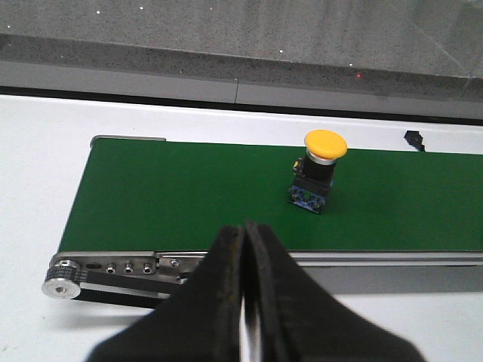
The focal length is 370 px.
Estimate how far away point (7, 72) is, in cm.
54.8
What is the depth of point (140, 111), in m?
0.57
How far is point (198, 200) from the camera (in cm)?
35.6
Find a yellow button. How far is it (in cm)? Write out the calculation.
Location: (324, 143)
Endpoints: (306, 144), (346, 144)
Size in the image = 346 − 306 = 40 px
Real size ≈ 3.6 cm
Depth = focal length × real size ÷ size in the image = 370 × 3.6 ÷ 40 = 33.3 cm
